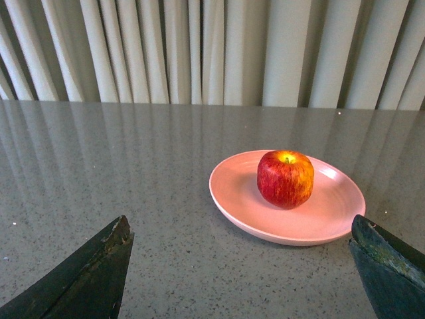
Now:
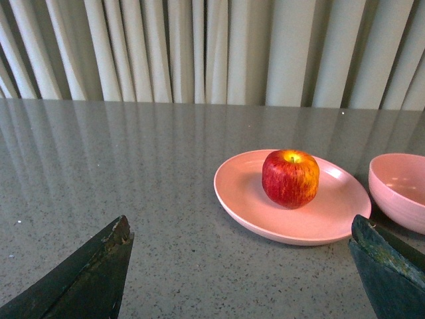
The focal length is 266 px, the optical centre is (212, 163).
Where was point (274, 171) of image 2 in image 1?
[269, 171]
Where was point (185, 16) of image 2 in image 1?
[181, 18]
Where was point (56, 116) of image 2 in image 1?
[52, 118]
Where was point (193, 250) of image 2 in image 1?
[188, 251]
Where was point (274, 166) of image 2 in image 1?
[269, 167]
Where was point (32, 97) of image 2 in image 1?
[29, 98]
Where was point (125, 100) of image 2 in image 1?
[122, 101]
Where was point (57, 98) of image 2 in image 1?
[54, 99]
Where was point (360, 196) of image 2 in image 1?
[355, 196]
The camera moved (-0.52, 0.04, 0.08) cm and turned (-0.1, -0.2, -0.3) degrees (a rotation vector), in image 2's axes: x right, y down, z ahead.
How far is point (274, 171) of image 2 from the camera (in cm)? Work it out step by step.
Match in image 1: (269, 171)
Lens distortion: small
Corrected for the turn = (269, 171) rotated by (0.1, 0.2, 0.3) degrees = (270, 171)
Shift in x = 270 - 274 = -4 px, too small to triangulate
Estimated depth ~ 31.5 cm
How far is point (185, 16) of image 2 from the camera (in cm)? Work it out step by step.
Match in image 1: (181, 18)
Lens distortion: small
Corrected for the turn = (181, 18) rotated by (0.1, 0.2, 0.3) degrees = (183, 17)
Shift in x = 183 - 185 = -2 px, too small to triangulate
Estimated depth ~ 60.7 cm
